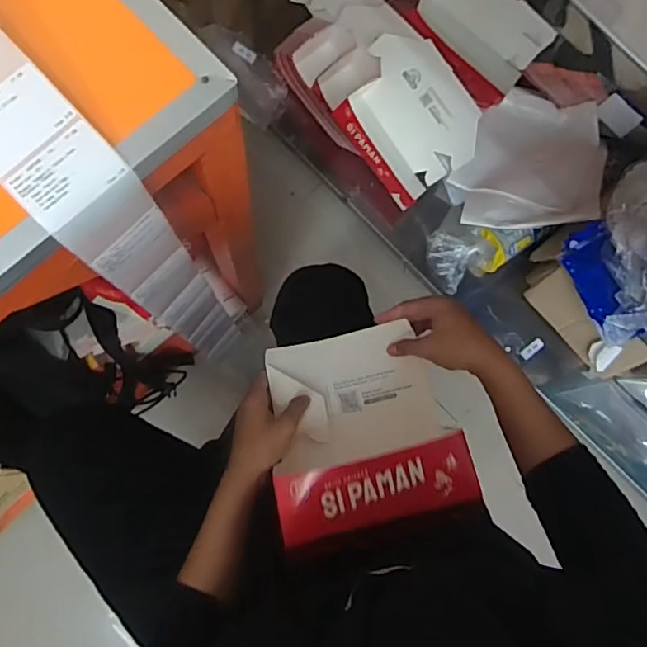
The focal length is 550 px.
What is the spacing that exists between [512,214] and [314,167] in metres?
0.427

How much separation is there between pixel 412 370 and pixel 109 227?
0.343 metres

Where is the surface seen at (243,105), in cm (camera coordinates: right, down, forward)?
(-15.7, -43.0, 107.5)

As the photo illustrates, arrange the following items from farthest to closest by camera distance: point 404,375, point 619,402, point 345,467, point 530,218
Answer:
point 619,402 → point 530,218 → point 404,375 → point 345,467

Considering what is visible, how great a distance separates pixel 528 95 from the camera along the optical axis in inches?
43.34

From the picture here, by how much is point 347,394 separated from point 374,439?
5.6cm

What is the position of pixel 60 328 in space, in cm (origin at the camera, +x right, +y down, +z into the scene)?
(-43.2, 0.9, 89.8)

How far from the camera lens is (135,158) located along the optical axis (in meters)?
0.342

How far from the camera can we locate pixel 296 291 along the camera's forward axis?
76.5 centimetres

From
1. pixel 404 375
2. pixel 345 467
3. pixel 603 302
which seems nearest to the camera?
pixel 345 467

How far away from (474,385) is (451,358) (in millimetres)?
37

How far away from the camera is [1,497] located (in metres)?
0.870

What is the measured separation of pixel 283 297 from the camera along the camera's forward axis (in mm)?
769

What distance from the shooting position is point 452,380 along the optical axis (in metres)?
0.565

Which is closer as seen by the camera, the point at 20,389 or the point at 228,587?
the point at 228,587

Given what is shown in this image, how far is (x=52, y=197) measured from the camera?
32.9 cm

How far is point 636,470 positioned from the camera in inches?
46.29

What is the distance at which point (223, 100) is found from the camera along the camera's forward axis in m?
0.356

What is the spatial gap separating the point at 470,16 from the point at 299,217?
1.734 ft

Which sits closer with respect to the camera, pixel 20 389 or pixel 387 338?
pixel 387 338

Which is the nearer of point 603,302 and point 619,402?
point 603,302

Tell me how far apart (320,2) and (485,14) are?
0.321 meters

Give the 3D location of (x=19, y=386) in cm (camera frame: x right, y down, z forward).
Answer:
(-45.9, 9.5, 82.3)
